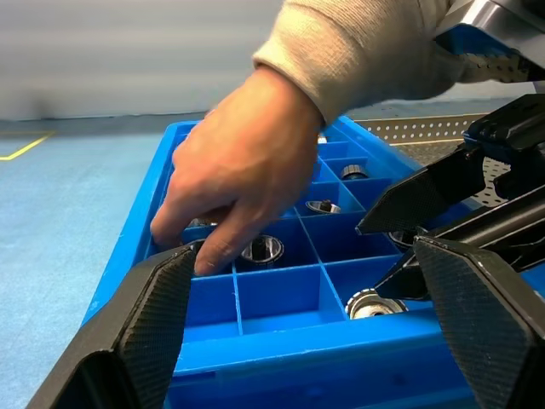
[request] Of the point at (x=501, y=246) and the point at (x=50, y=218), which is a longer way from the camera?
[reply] the point at (x=50, y=218)
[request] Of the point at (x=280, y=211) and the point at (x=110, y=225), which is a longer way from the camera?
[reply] the point at (x=110, y=225)
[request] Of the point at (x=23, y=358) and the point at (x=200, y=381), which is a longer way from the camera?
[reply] the point at (x=23, y=358)
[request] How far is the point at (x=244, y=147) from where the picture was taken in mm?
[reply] 176 mm
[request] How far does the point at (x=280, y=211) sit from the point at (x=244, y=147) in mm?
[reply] 44 mm
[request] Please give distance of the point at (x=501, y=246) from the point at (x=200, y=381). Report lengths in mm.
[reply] 116 mm
